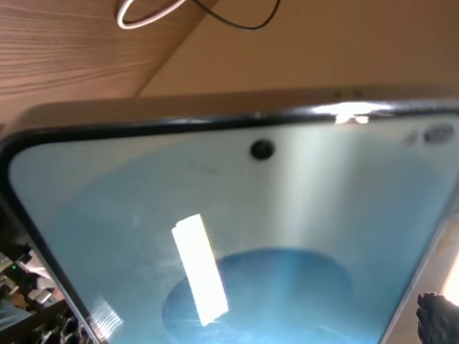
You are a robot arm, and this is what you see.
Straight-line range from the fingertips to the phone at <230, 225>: 4 centimeters.
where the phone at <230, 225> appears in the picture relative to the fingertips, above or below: Above.
